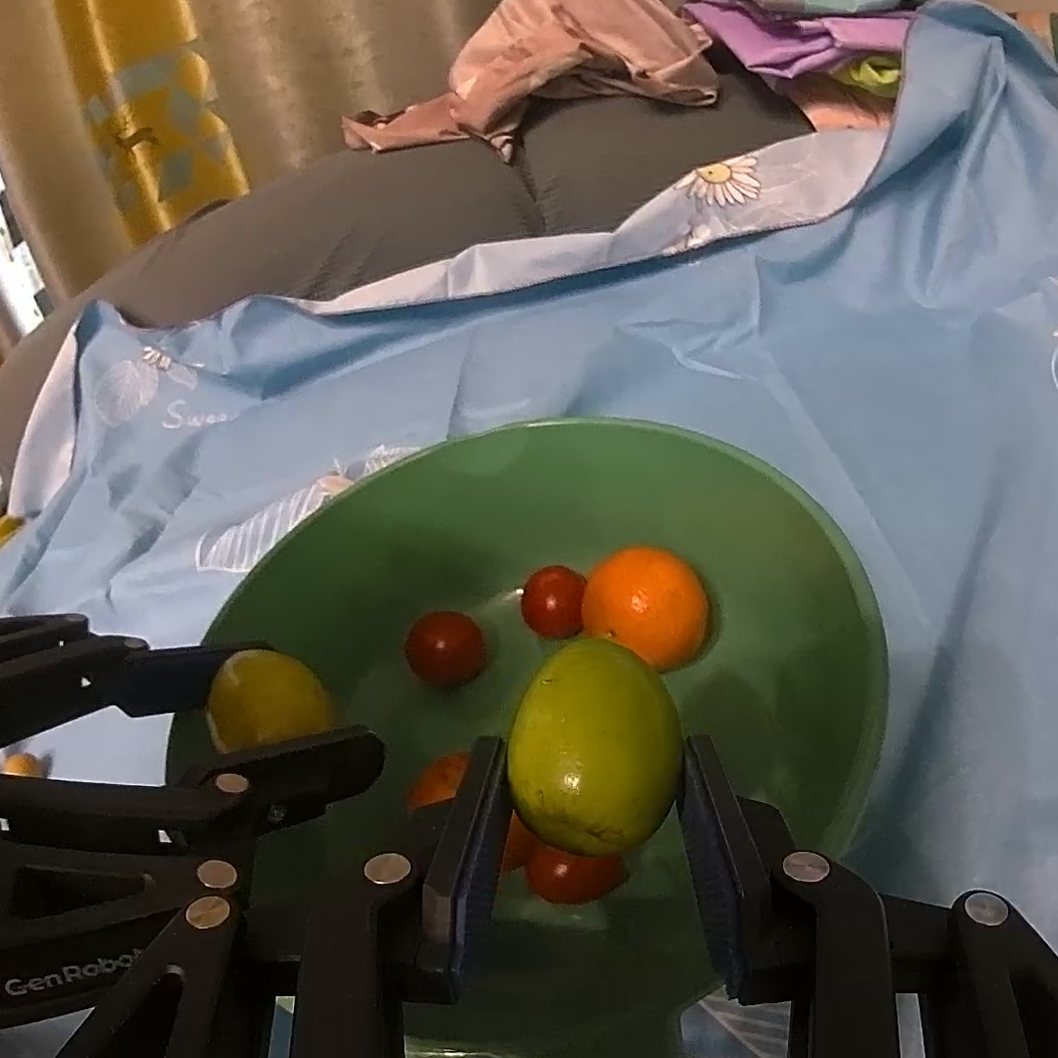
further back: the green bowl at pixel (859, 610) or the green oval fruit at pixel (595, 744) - the green bowl
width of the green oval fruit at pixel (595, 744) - 31 mm
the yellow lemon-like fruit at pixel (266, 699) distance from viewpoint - 135 mm
